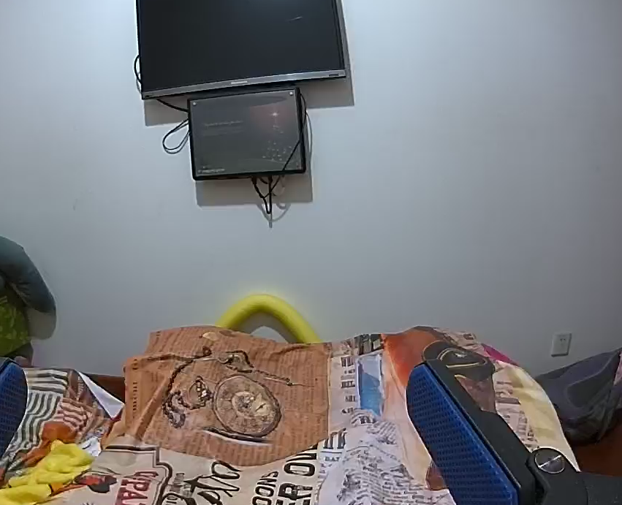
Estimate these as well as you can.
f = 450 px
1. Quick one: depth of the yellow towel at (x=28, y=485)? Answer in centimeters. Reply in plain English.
From where the picture was taken, the yellow towel at (x=28, y=485) is about 51.0cm away.
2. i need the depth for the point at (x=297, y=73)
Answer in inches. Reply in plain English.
Along the camera's viewing axis, the point at (x=297, y=73) is 56.3in out.
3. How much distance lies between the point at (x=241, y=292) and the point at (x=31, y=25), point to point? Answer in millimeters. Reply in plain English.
In the real scene, the point at (x=241, y=292) and the point at (x=31, y=25) are separated by 1467mm, point to point.
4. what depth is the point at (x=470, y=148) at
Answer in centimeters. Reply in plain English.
The distance from the camera to the point at (x=470, y=148) is 152.0cm.
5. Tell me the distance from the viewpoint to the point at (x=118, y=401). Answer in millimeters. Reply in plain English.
Relative to the camera, the point at (x=118, y=401) sits at a depth of 1055mm.
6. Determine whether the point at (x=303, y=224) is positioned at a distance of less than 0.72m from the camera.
no
